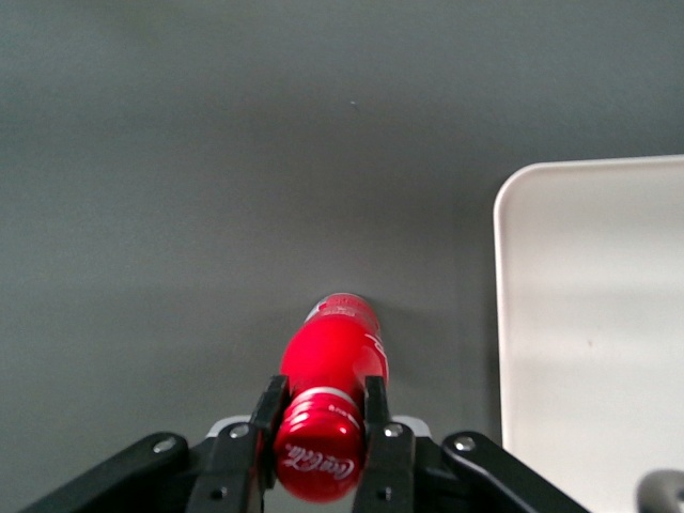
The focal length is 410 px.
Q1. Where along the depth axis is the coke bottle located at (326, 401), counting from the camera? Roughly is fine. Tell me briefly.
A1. It's 12 cm away.

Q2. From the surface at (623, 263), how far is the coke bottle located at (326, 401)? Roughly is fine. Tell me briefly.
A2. Roughly 27 cm.

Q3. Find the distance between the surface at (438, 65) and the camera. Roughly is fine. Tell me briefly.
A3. About 30 cm from the camera.

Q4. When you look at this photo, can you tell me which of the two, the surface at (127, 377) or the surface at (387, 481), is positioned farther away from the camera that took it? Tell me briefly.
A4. The surface at (127, 377) lies farther out.

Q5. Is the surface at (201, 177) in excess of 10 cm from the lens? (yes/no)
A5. yes

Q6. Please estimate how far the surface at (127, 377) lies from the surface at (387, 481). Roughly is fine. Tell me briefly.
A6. Best guess: 29 cm.

